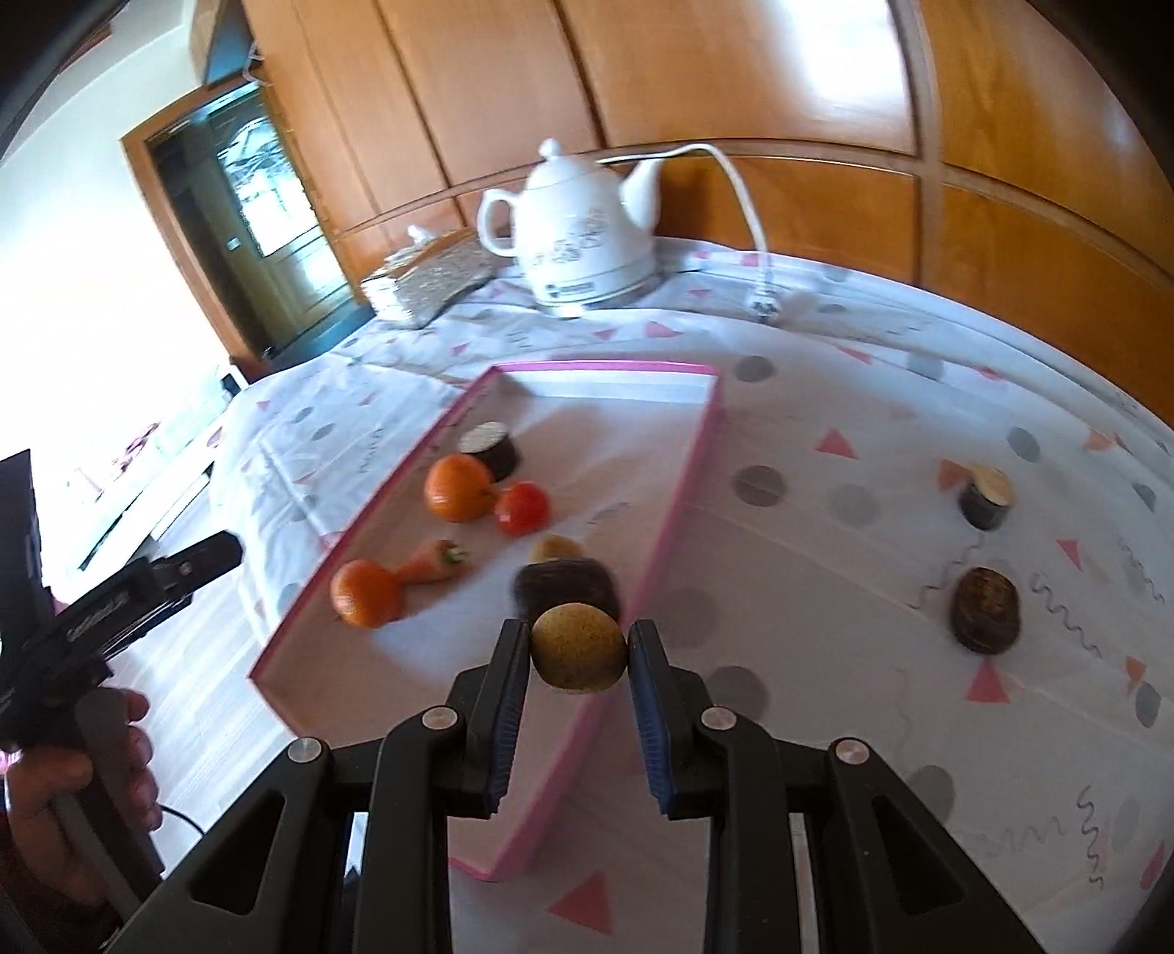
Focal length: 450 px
Q: Looking at the picture, what's the actual width of the tomato, in cm?
A: 3.1 cm
Q: Tell me the distance from the viewpoint to the small yellow fruit at <556, 547>. Measure in cm.
A: 21.5 cm
Q: Of the yellow-brown round fruit at <578, 648> and the white electric kettle, which sits deeper in the scene?
A: the white electric kettle
Q: Depth reading at the carrot, in cm?
A: 23.6 cm
Q: If I'm looking through this camera, how far away is the patterned tablecloth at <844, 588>, in cm?
A: 18.7 cm
Q: Let me know the depth of the tomato. Measure in cm.
A: 24.1 cm
